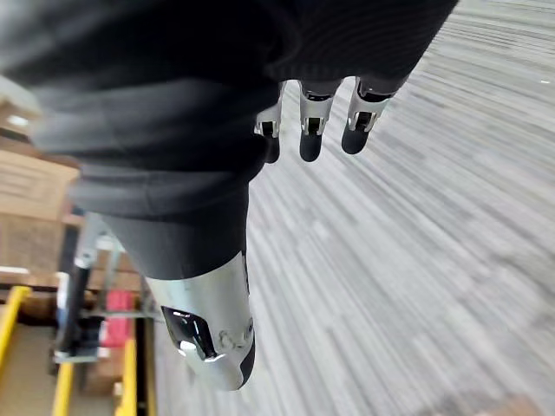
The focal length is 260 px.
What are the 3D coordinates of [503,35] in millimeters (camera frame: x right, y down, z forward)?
(534, -421, 595)

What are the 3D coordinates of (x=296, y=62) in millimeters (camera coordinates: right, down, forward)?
(6, -38, 64)

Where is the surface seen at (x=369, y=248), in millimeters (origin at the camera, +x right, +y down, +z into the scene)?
(294, 92, 788)

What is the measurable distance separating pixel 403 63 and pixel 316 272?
0.924 meters

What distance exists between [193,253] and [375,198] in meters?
0.812

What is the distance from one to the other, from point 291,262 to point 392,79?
1034 mm

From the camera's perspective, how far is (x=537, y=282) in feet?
1.581

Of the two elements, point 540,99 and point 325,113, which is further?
point 540,99

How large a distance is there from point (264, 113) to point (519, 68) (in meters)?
0.738

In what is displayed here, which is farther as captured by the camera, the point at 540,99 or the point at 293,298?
the point at 293,298

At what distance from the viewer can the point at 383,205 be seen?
77.2cm

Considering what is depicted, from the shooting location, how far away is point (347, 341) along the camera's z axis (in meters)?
0.805

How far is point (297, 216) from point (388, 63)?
1.031m

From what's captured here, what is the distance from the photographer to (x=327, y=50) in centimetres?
6.6

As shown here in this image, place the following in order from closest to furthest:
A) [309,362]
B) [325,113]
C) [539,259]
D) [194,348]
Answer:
[194,348] → [325,113] → [539,259] → [309,362]

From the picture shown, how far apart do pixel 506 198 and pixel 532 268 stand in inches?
5.67

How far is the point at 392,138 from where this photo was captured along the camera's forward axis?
0.784 metres

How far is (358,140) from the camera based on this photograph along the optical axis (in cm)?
16.2

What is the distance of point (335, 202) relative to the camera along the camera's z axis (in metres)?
0.933

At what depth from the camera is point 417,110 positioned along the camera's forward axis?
2.411 feet

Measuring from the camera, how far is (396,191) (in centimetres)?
74.7

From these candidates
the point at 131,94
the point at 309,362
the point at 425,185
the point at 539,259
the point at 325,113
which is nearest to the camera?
the point at 131,94

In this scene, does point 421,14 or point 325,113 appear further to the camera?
point 325,113
